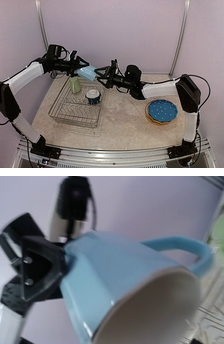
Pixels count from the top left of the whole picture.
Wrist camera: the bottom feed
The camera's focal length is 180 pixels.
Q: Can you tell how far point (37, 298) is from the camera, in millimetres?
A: Roughly 160 millimetres.
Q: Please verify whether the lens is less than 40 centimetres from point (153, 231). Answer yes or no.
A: no
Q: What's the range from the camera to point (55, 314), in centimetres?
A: 62.1 centimetres or so.
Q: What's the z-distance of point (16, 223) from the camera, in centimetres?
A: That's 23.8 centimetres.
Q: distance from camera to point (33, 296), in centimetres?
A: I'd say 15.6 centimetres.
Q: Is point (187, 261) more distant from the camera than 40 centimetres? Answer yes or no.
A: yes
